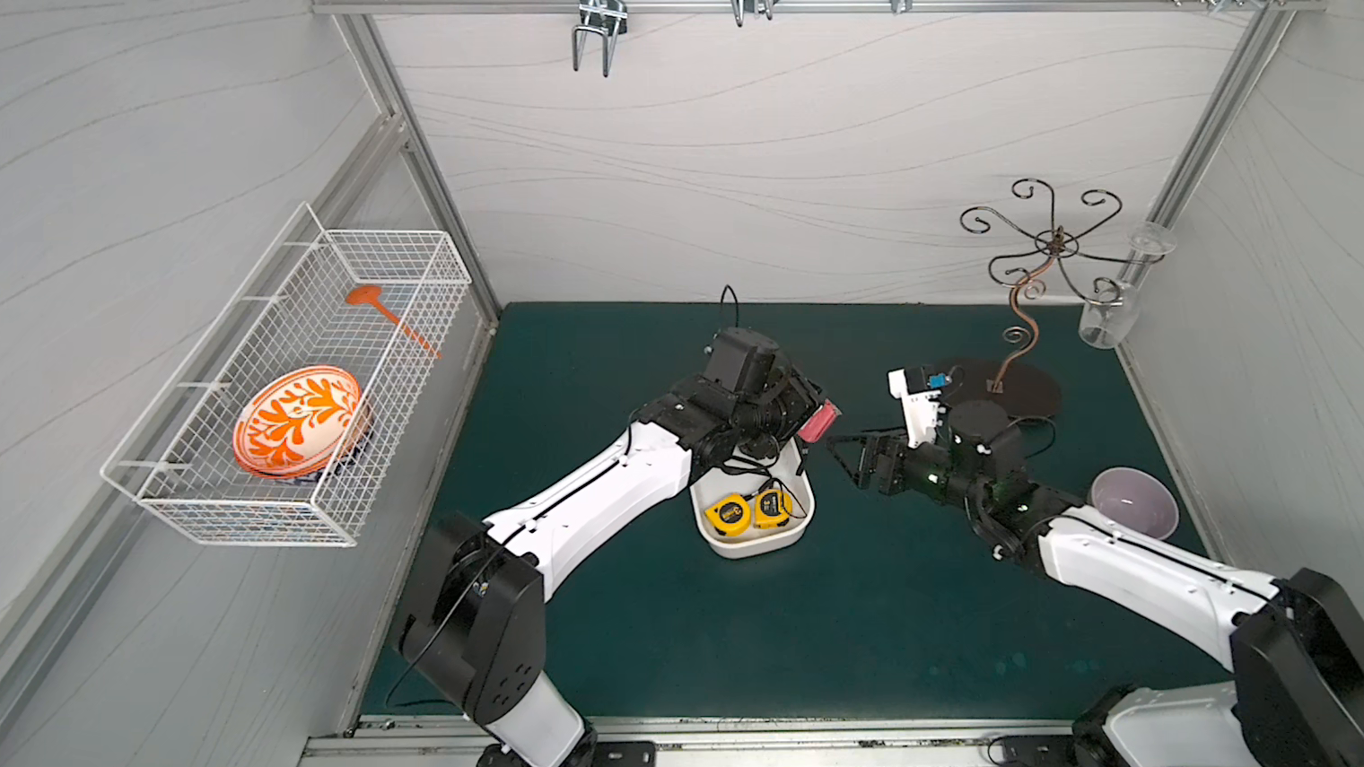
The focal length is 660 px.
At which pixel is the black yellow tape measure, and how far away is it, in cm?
(773, 507), 94.3 cm
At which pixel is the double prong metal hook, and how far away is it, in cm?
(604, 12), 79.7 cm
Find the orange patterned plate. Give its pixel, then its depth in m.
(303, 423), 0.650 m
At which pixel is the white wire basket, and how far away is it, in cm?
(288, 427), 64.3 cm
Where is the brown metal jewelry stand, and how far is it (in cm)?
(1023, 266), 82.7 cm
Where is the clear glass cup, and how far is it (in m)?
(1112, 308), 0.922 m
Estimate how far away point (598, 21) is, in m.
0.796
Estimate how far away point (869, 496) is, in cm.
73.6
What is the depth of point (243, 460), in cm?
58.6
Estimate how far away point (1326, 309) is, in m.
0.800
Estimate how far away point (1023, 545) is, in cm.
62.0
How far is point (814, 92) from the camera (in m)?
0.949
